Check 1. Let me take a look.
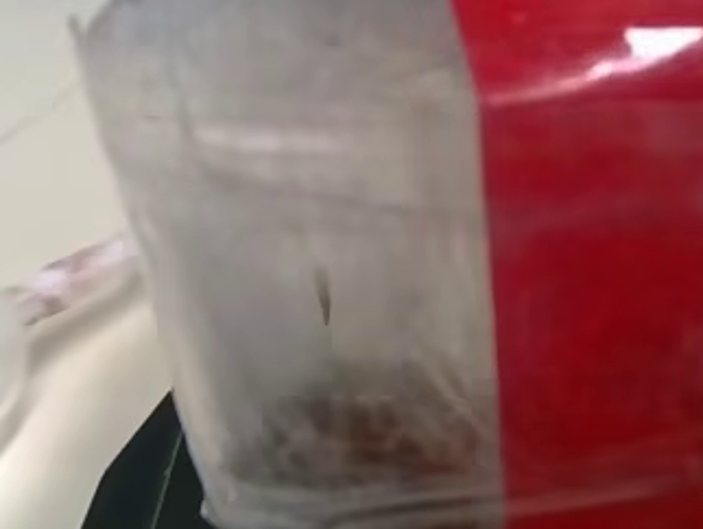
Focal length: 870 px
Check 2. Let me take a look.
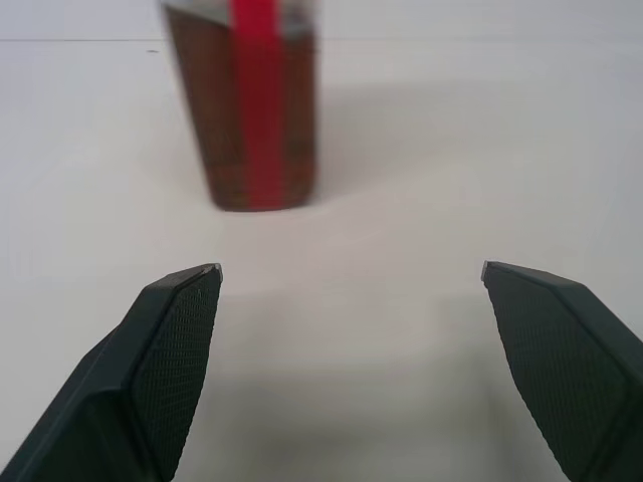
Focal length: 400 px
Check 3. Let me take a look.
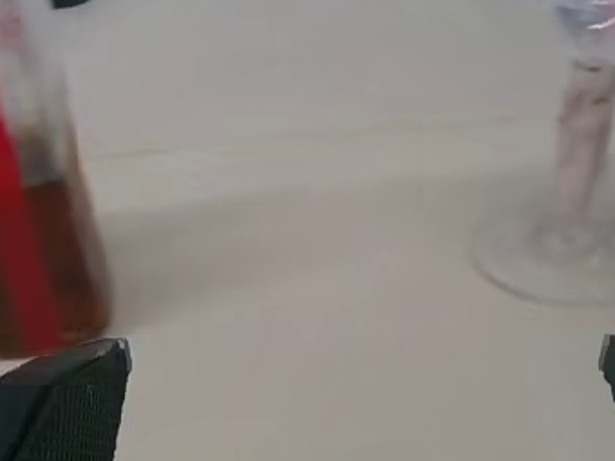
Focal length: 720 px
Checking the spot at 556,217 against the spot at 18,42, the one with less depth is the spot at 18,42.
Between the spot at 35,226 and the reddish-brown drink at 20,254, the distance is 1 cm.
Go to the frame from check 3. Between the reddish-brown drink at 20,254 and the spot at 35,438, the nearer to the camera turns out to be the spot at 35,438.
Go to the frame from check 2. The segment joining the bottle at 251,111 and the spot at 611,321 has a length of 11 cm.
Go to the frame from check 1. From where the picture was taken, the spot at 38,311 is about 36 cm away.
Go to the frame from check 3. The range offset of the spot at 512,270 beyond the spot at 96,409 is 19 cm.
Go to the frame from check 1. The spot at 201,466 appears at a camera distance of 7 cm.
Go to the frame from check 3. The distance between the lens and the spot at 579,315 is 25 cm.
